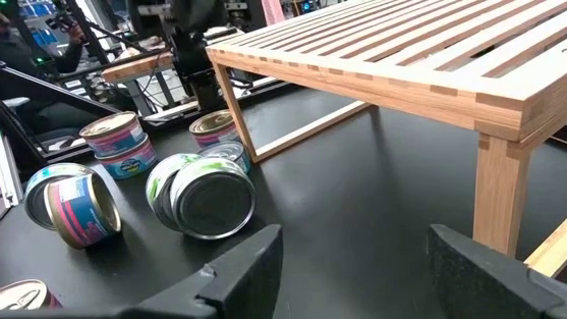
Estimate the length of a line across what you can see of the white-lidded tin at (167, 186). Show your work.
True size ≈ 7.1 cm
Opposite edges: (158, 218), (178, 154)
Size in the image = √((178 - 158)² + (218 - 154)²) = 67 px
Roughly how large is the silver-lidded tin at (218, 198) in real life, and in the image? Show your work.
True size ≈ 8.5 cm
Opposite edges: (170, 198), (254, 198)
Size in the image = 254 - 170 = 84 px
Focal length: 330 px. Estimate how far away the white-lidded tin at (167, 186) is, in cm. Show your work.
Distance from the camera = focal length × true size / size in the image = 330 × 7.1 / 67 = 35.0 cm
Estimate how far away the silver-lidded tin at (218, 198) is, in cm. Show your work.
Distance from the camera = focal length × true size / size in the image = 330 × 8.5 / 84 = 33.4 cm
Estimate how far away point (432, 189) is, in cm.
36.4
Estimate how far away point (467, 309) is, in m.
0.083
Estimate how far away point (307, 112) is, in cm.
63.2
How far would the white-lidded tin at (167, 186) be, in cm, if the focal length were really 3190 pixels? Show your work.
Distance from the camera = focal length × true size / size in the image = 3190 × 7.1 / 67 = 338.0 cm
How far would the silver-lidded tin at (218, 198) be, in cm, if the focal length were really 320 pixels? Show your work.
Distance from the camera = focal length × true size / size in the image = 320 × 8.5 / 84 = 32.4 cm
